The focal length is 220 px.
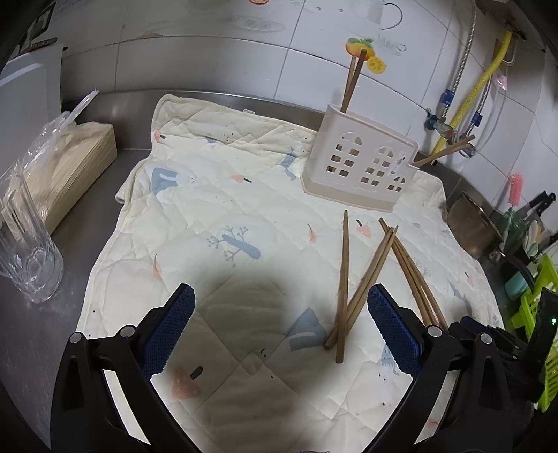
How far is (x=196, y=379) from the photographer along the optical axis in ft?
0.399

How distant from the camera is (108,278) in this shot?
0.152 meters

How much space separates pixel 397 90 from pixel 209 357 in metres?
0.549

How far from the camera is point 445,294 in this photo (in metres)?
0.255

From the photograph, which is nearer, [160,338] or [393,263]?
[160,338]

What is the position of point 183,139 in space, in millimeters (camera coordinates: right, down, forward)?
(-169, -149, 327)

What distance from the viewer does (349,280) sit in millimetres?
237

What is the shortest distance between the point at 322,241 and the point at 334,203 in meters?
0.101

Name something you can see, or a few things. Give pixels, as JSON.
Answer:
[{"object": "clear glass", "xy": [24, 244]}, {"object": "green rack", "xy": [527, 313]}]

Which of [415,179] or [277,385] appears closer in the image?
[277,385]

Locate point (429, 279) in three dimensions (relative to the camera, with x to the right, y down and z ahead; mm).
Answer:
(232, 86, 270)

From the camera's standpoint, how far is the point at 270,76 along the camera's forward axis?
0.323 metres

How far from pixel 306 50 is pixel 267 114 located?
14.8 centimetres

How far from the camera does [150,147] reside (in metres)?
0.342

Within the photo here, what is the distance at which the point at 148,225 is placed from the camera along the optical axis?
0.210 meters

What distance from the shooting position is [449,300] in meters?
0.247

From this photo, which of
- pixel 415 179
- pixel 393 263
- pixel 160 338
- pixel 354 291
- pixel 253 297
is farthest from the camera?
pixel 415 179

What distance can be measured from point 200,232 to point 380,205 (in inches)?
12.29
